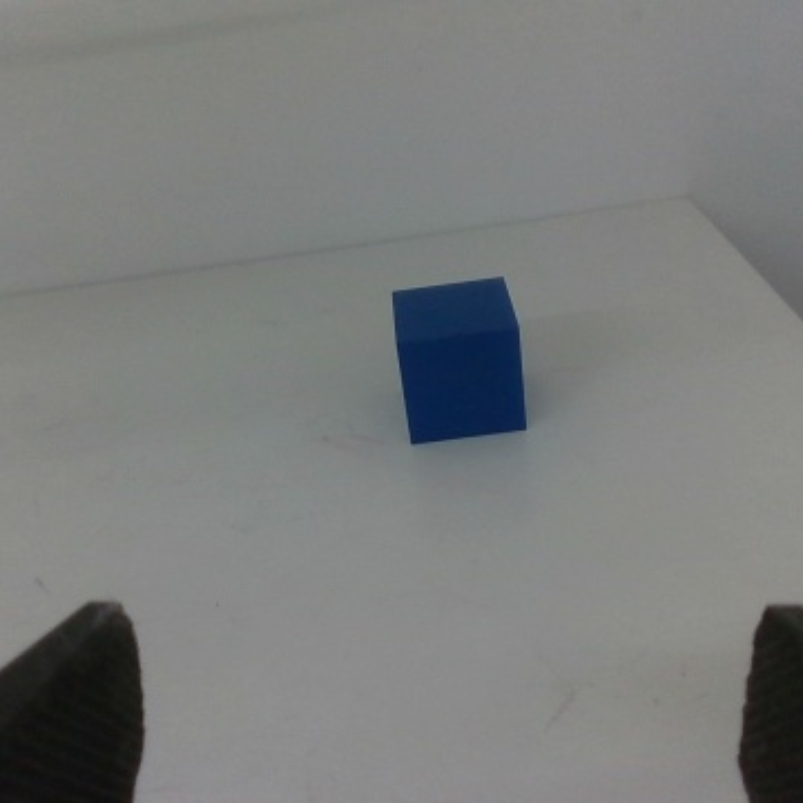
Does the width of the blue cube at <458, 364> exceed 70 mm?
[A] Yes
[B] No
[B] No
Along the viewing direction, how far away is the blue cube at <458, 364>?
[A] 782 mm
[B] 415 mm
[B] 415 mm
